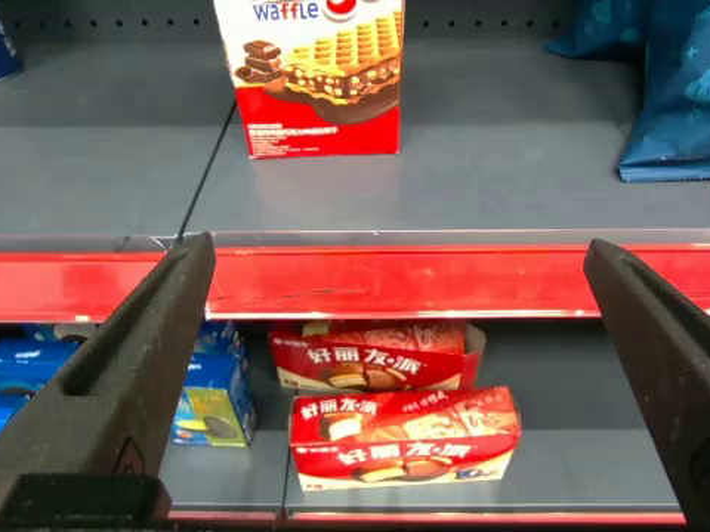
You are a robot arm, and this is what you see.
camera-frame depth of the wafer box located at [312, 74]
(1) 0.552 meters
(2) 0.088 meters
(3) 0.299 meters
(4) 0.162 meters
(3) 0.299 meters
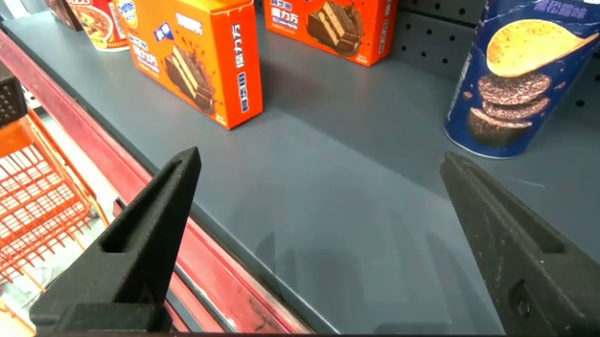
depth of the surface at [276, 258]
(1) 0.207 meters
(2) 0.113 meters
(1) 0.207 meters
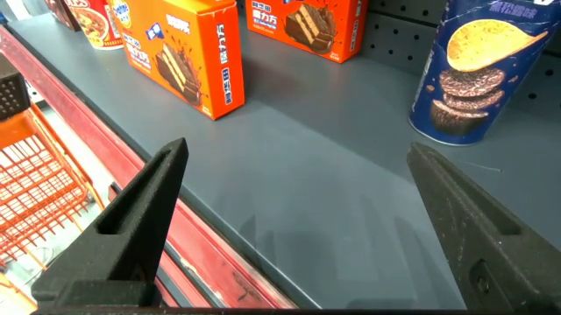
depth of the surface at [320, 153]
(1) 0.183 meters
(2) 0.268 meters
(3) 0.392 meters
(2) 0.268 meters
